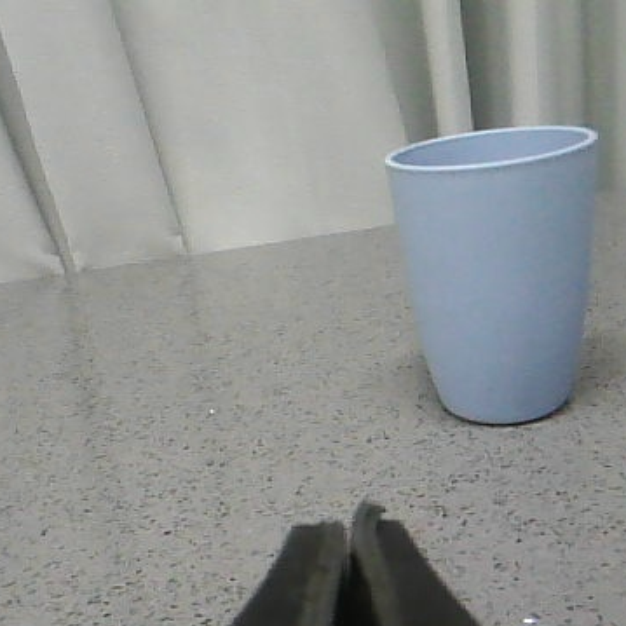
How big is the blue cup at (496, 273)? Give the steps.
Physical span ≈ 12.2 cm
Edge pixels: (490, 130), (503, 423)
Span in pixels = √((503 − 490)² + (423 − 130)²) = 293 px
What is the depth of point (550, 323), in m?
0.318
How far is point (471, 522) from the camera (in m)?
0.280
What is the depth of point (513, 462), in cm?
31.2
